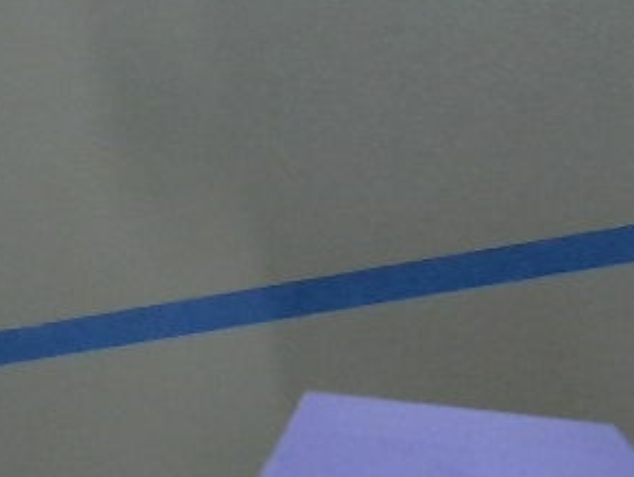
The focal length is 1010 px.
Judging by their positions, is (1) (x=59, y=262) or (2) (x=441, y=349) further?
(1) (x=59, y=262)

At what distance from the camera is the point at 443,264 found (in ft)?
0.915

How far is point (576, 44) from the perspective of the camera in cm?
26.9

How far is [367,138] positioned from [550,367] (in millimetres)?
81

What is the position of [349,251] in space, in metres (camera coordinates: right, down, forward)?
(0.009, 0.004, 0.284)

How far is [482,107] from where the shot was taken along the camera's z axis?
0.275 meters

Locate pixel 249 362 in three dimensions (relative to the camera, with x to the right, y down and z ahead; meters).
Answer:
(-0.019, 0.035, 0.291)

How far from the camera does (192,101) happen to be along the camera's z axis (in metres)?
0.292

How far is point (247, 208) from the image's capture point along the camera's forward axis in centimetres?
28.9

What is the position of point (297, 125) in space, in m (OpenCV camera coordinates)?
(-0.006, -0.032, 0.286)

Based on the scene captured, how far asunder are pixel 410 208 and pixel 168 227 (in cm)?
7.1

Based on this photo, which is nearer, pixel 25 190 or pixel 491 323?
pixel 491 323

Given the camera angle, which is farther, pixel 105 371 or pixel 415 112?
pixel 105 371

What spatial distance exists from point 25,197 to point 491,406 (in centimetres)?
14.8

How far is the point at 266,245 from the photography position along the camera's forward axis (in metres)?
0.289

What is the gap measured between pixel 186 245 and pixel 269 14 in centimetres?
7.1

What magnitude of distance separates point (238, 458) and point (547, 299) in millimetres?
98

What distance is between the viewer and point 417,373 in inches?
11.08

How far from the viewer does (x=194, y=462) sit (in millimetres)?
295

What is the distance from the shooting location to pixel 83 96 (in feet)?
0.978

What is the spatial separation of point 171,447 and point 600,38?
167mm
